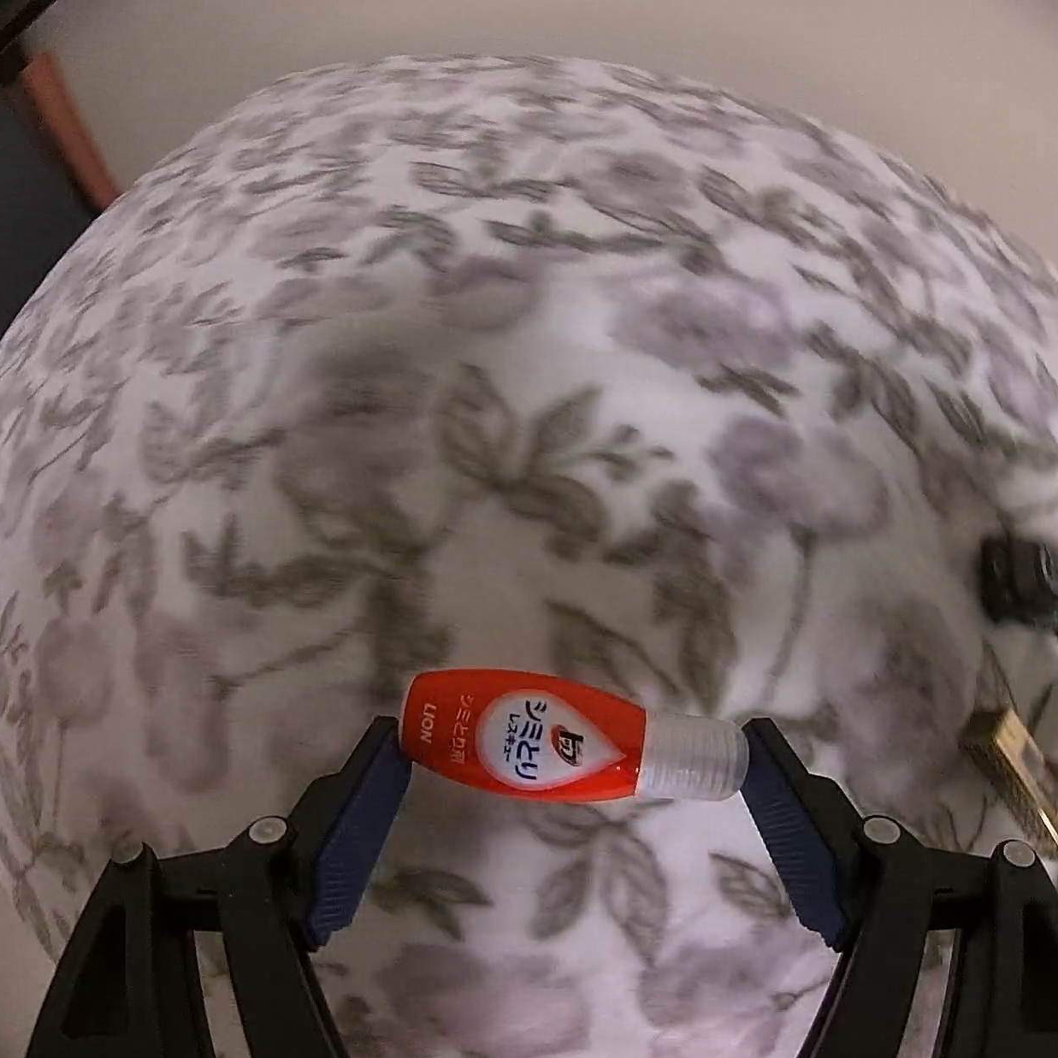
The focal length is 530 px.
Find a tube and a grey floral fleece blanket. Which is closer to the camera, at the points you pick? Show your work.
Tube: at (526, 735), depth: about 10.0 cm
Grey floral fleece blanket: at (640, 384), depth: about 17.0 cm
Depths: 10.0 < 17.0
Closer: tube
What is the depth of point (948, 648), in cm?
14.5
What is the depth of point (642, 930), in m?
0.13
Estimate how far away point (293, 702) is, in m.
0.14
